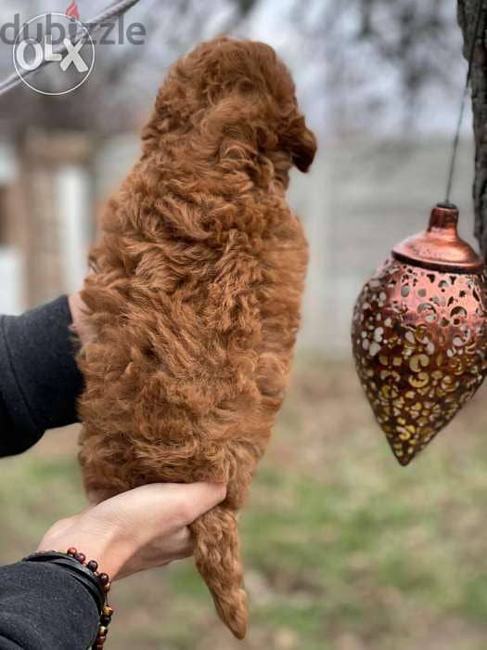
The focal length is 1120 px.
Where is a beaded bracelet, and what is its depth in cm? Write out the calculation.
Location: (91, 573)
Edge pixels: (61, 552), (110, 621)
Span in pixels = √((110 − 61)² + (621 − 552)²) = 85 px
Actual span ≈ 6.2 cm
Distance = focal length × actual span ÷ span in pixels = 1120 × 6.2 ÷ 85 = 81.7 cm
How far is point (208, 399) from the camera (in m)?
0.792
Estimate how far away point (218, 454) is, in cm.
80.5
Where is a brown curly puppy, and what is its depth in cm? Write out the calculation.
Location: (200, 293)
Edge pixels: (224, 618), (228, 43)
Span in pixels = √((228 − 224)² + (618 − 43)²) = 575 px
Actual span ≈ 41.5 cm
Distance = focal length × actual span ÷ span in pixels = 1120 × 41.5 ÷ 575 = 80.8 cm
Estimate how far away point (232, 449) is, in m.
0.814
